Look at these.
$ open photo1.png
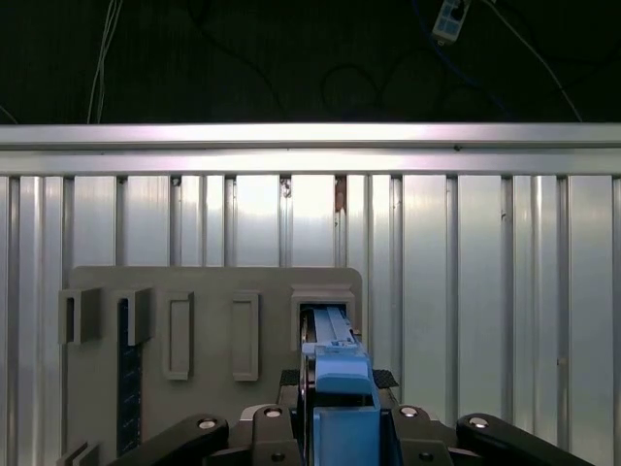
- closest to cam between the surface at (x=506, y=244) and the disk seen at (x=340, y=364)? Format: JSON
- {"result": "disk seen at (x=340, y=364)"}
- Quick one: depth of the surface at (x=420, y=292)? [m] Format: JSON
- {"result_m": 0.277}
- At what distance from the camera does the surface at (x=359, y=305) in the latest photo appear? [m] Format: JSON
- {"result_m": 0.272}
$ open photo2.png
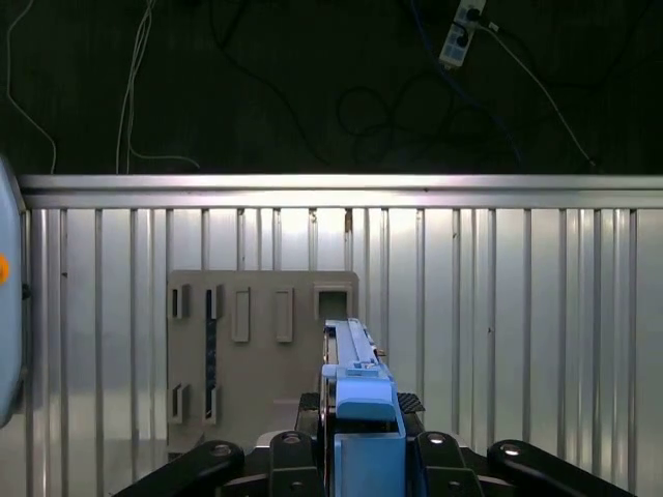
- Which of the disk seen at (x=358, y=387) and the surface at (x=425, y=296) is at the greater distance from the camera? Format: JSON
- {"result": "surface at (x=425, y=296)"}
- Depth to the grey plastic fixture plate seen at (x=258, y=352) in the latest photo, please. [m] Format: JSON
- {"result_m": 0.448}
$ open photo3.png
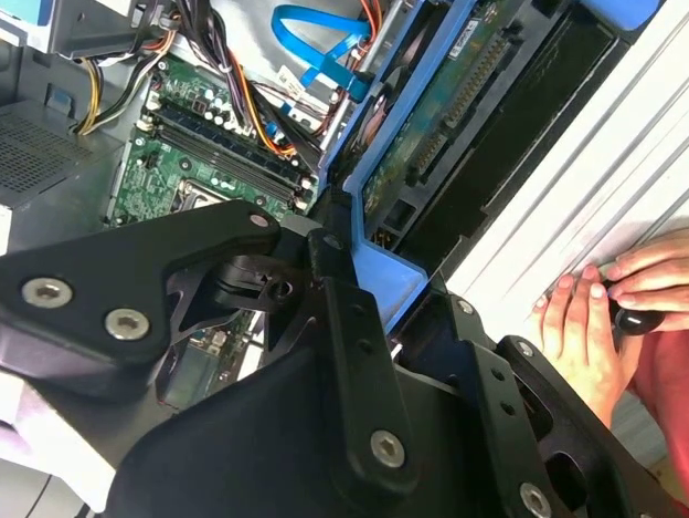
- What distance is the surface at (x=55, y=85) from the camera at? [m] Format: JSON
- {"result_m": 0.382}
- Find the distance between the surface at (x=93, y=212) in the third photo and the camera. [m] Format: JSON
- {"result_m": 0.410}
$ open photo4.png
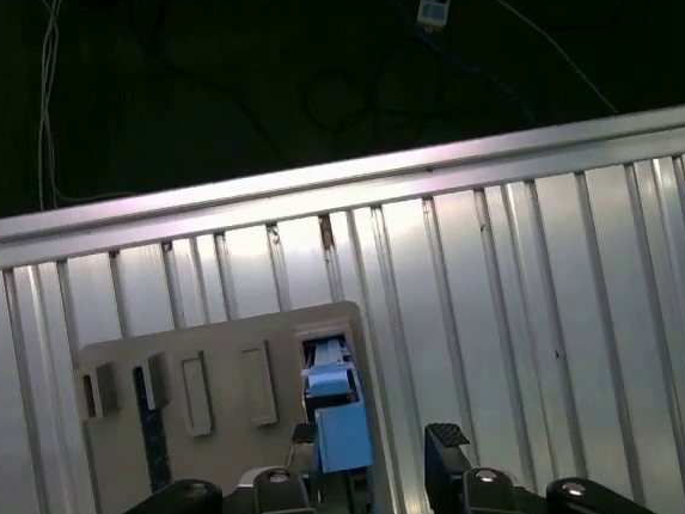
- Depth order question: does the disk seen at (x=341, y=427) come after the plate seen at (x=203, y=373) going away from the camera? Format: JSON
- {"result": false}
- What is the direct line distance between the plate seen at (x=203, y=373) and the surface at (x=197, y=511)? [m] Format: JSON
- {"result_m": 0.249}
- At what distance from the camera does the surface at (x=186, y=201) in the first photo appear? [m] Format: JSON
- {"result_m": 0.280}
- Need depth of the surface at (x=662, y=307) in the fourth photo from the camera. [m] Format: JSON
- {"result_m": 0.362}
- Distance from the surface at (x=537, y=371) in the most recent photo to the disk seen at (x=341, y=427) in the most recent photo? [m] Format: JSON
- {"result_m": 0.223}
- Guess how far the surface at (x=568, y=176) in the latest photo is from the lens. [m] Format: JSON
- {"result_m": 0.365}
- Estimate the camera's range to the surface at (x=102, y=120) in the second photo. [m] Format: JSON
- {"result_m": 1.299}
